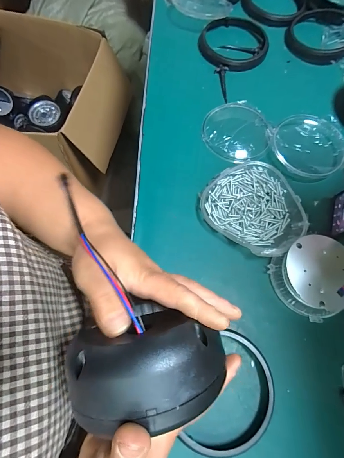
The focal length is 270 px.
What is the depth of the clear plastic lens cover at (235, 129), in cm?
46.6
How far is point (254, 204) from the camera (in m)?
0.386
